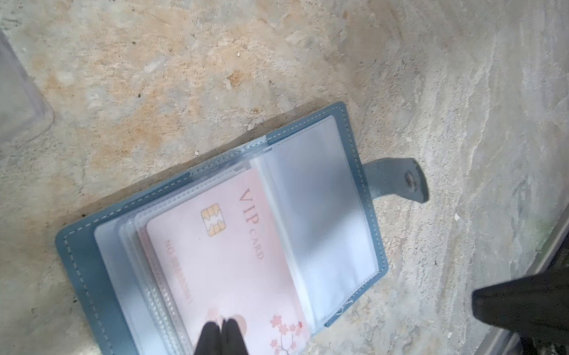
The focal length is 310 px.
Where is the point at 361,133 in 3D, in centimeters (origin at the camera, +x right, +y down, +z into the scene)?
(4.6, -2.6, 21.0)

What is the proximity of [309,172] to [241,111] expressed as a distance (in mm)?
49

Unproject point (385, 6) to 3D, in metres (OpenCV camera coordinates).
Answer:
(0.066, -0.111, 0.226)

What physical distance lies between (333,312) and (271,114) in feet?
0.353

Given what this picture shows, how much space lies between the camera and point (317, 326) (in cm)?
17.5

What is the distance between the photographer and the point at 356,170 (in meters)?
0.196

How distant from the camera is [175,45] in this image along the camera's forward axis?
131 millimetres

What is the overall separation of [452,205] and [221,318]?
0.214m

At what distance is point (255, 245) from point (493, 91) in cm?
28.6

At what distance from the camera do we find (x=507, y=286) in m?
0.129

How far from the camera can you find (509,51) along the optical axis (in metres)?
0.343

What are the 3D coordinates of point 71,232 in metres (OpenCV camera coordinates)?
(-0.079, 0.020, 0.102)

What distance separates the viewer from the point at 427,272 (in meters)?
0.255

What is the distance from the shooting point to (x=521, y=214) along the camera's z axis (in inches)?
13.90

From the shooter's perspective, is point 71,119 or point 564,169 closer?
point 71,119

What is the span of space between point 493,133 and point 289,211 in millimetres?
247

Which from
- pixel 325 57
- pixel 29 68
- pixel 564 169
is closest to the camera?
pixel 29 68

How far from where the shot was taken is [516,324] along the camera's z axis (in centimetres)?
13.5

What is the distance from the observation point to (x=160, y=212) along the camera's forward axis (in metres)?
0.116

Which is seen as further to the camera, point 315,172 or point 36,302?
point 315,172

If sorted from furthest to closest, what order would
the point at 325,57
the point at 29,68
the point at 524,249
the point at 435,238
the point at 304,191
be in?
1. the point at 524,249
2. the point at 435,238
3. the point at 325,57
4. the point at 304,191
5. the point at 29,68

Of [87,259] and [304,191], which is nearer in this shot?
[87,259]

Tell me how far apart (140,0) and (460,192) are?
0.271 m
